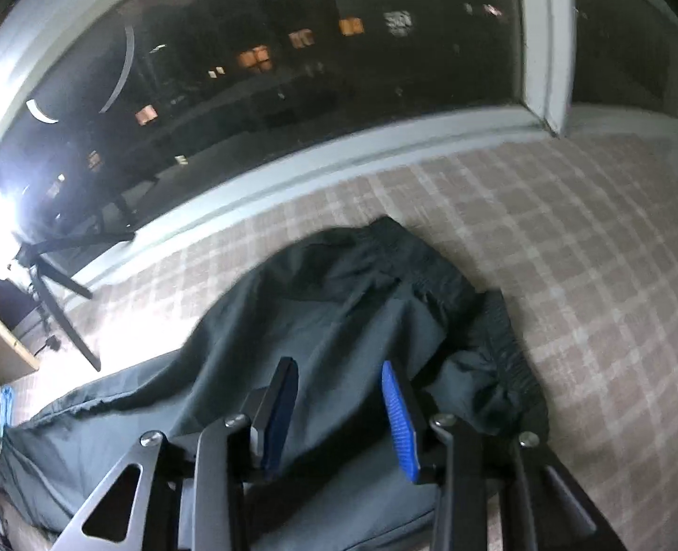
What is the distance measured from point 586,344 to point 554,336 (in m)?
0.028

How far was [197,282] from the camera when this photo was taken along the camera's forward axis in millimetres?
266

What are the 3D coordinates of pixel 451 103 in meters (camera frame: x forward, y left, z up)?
(0.302, -0.141, 0.220)

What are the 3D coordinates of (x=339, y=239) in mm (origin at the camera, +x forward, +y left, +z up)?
(211, 0, 26)

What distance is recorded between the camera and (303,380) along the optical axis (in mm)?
152

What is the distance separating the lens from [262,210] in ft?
0.987

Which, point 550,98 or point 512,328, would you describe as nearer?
point 512,328

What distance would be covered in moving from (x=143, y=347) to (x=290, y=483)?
207 mm

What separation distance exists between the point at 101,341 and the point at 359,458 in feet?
1.083

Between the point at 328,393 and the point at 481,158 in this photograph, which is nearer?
the point at 328,393

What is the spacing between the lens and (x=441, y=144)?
292 millimetres

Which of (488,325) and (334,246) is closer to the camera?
(488,325)

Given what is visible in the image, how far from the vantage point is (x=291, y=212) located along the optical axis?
0.933ft

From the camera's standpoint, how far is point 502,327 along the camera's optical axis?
155mm

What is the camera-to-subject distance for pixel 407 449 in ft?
0.223

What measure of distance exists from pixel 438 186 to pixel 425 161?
0.045m

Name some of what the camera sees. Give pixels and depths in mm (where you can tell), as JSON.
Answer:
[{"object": "bunched waistband", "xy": [503, 347], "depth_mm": 147}, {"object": "carpet", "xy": [574, 258], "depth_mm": 176}, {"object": "big dark window", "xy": [291, 70]}, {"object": "black tripod", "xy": [60, 277]}]

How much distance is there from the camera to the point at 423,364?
0.489 ft
